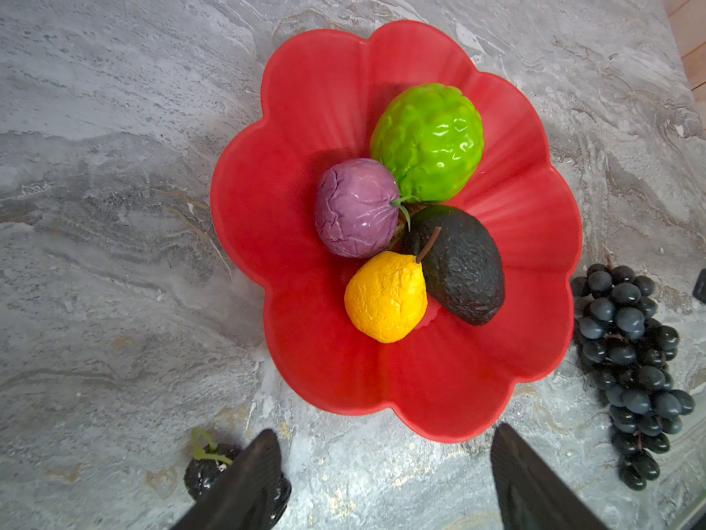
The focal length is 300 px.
If the camera pans steadily, which direction, right or left, keeps the dark avocado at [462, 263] in view the longest?
Answer: right
If the wrinkled purple round fruit at [356, 214] were turned to face the dark avocado, would it be facing to the left or right in the photo?
Answer: right
If the photo is cropped starting at the upper edge, would the bumpy green ball be removed before the yellow lemon-like fruit at [386, 300]?
Answer: yes
